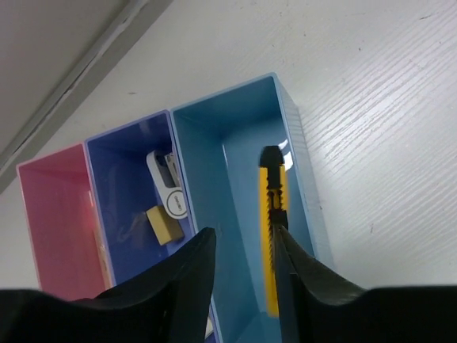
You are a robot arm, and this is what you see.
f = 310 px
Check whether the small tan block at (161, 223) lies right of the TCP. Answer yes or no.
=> no
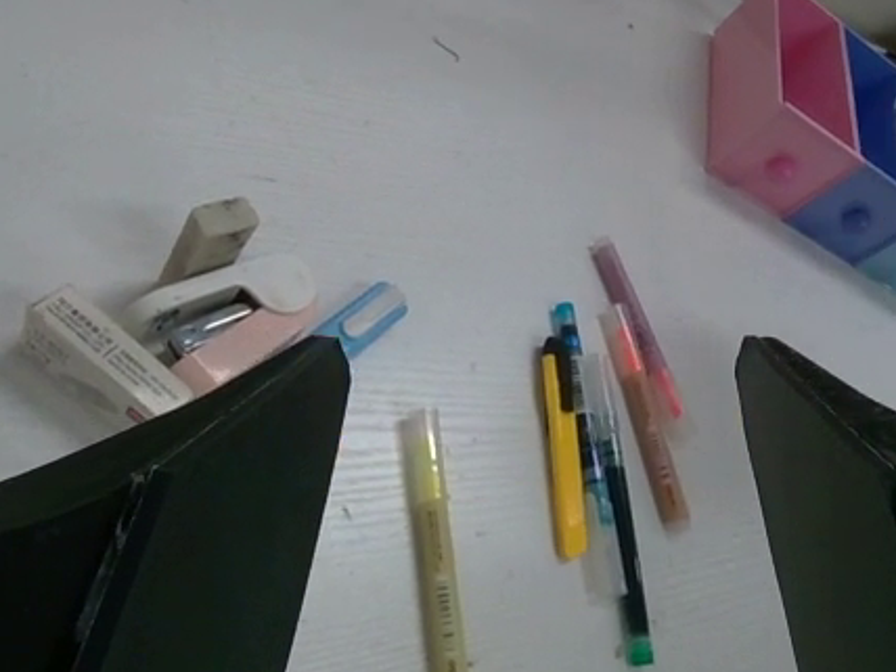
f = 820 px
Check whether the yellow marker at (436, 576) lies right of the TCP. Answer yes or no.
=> no
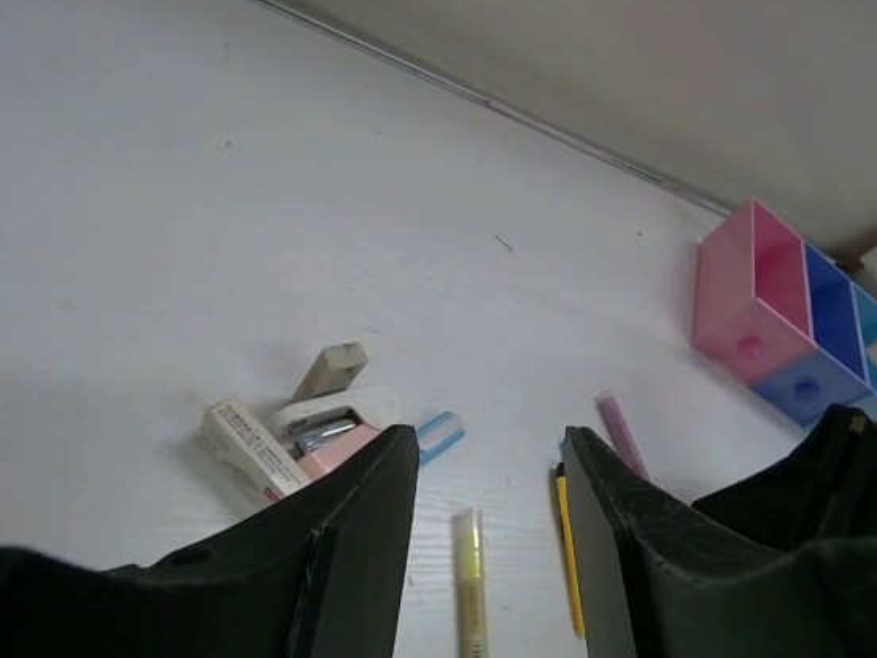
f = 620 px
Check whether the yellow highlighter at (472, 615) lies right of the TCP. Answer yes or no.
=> no
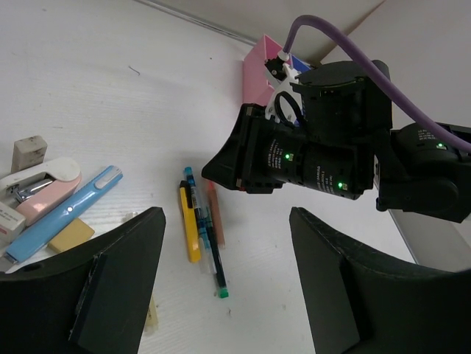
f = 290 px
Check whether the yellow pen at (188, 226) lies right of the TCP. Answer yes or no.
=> no
